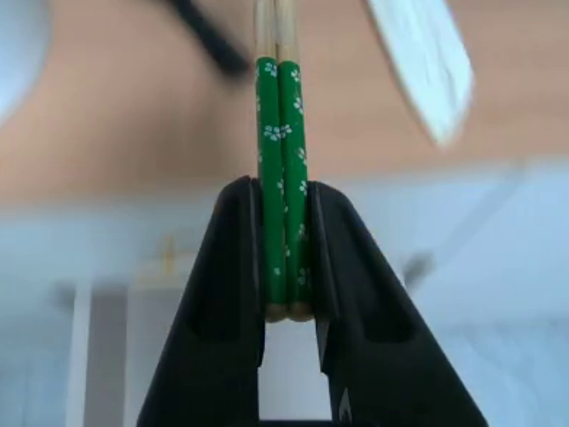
Pixel 396,107 is how far from the camera? In centimetres, please. Leave out the unit. -> 28.6
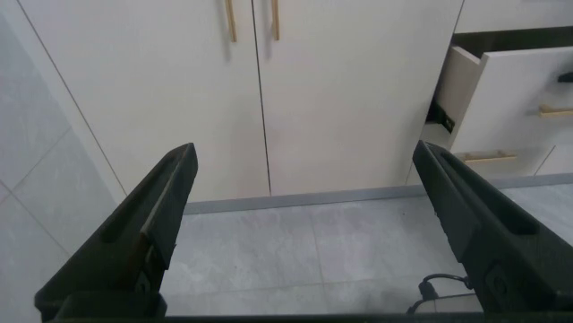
Pixel 423,222 is how far from the camera? In centimetres, please. Leave out the unit. -> 91.9
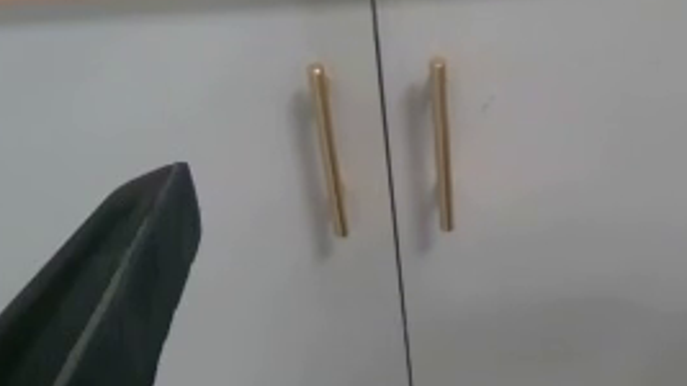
Pixel 42,176 is how far from the camera? In centimetres, please. Leave out the unit. -> 64.3
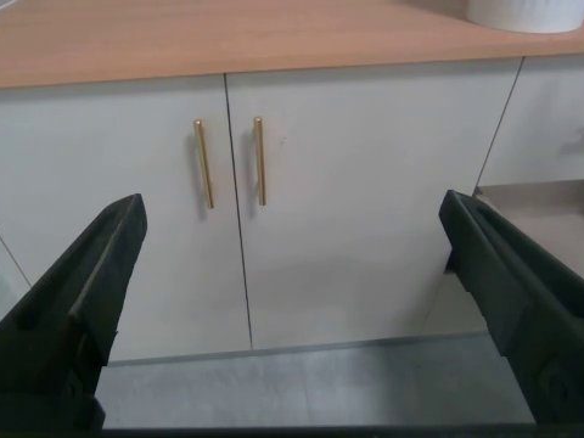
Pixel 511,185 is how far from the camera? In centimetres, please. Leave out the unit. -> 81.5
